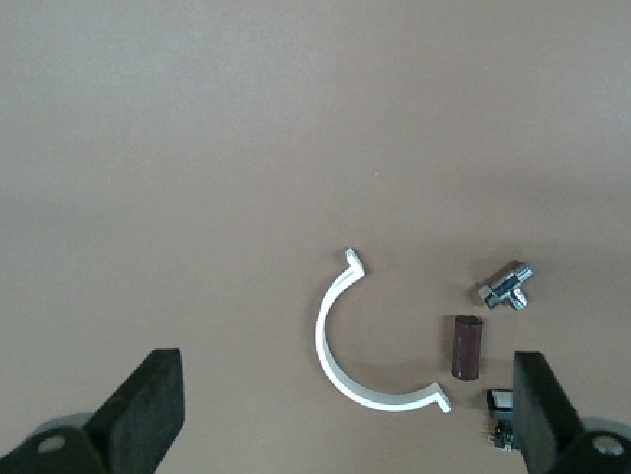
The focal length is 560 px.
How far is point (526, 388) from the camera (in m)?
0.138
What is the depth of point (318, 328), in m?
0.574
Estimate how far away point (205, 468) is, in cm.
61.4
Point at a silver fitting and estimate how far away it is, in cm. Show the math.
Location: (501, 288)
Endpoints: (492, 308), (531, 269)
Apparent size = √((531 - 492)² + (308 - 269)²) = 55 px
Real size ≈ 5.7 cm
Depth = focal length · real size / apparent size = 560 · 5.7 / 55 = 58.0 cm
